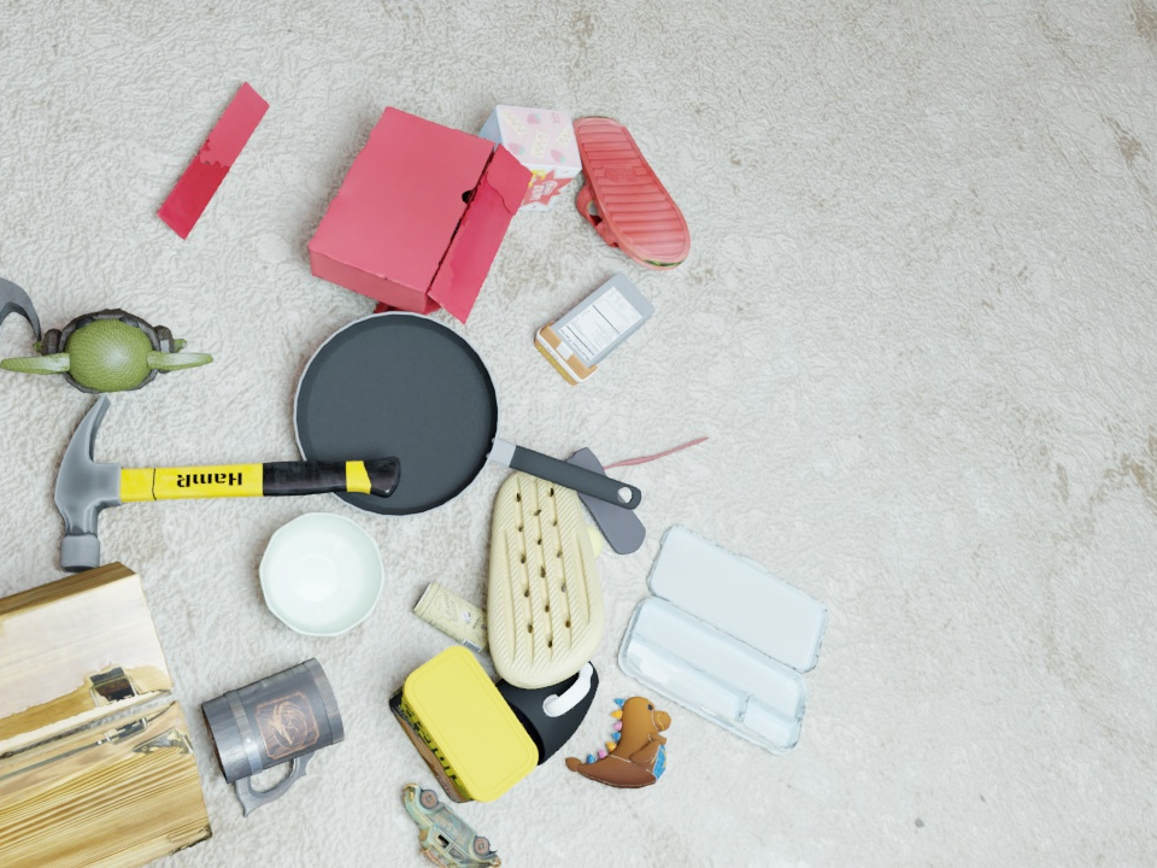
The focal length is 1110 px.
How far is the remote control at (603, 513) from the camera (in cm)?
117.8
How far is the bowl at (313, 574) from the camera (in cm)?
105.2
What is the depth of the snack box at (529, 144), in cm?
126.6
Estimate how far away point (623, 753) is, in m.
1.054
